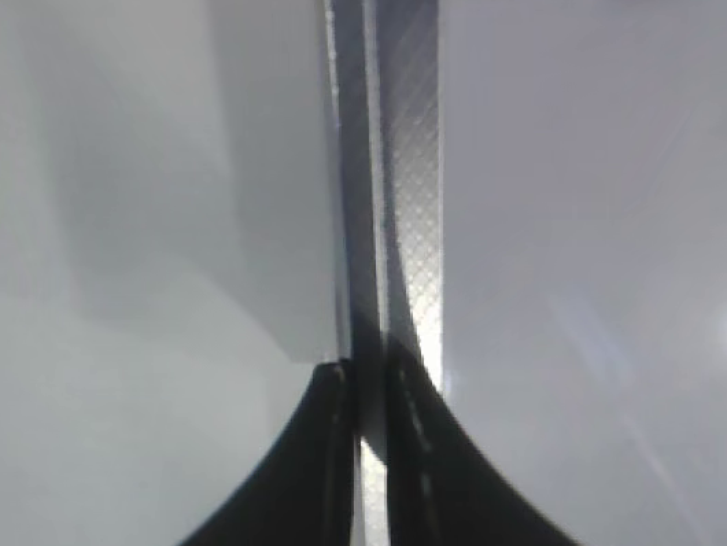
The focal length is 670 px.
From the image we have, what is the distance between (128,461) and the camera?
136 mm

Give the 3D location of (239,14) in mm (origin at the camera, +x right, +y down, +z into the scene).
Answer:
(-19, -39, 100)

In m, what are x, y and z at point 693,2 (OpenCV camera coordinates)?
(0.050, -0.041, 0.101)

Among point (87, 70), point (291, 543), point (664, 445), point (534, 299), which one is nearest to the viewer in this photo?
point (291, 543)

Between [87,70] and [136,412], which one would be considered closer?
[87,70]

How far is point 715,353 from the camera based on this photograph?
0.141 metres

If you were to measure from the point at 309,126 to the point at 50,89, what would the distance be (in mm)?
39

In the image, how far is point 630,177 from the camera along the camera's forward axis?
113 mm

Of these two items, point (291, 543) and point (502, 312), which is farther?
point (502, 312)

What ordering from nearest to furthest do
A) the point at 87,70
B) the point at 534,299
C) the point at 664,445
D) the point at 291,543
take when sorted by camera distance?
the point at 291,543 < the point at 87,70 < the point at 534,299 < the point at 664,445

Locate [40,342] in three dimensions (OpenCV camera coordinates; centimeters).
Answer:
(-5.7, 1.2, 12.1)

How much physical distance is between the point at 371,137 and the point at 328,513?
0.055 meters

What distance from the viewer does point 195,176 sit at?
0.359 ft

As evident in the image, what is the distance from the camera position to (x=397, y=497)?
0.091 metres

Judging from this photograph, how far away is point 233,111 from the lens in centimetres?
10.1

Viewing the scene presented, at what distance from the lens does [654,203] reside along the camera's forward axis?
11.6cm

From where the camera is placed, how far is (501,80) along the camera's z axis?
0.335 ft

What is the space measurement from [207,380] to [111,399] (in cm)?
1.8

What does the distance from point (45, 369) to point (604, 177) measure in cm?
10.4

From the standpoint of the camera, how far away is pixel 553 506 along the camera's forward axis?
151mm

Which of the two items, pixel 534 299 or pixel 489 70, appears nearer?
pixel 489 70

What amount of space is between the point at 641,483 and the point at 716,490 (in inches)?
0.77
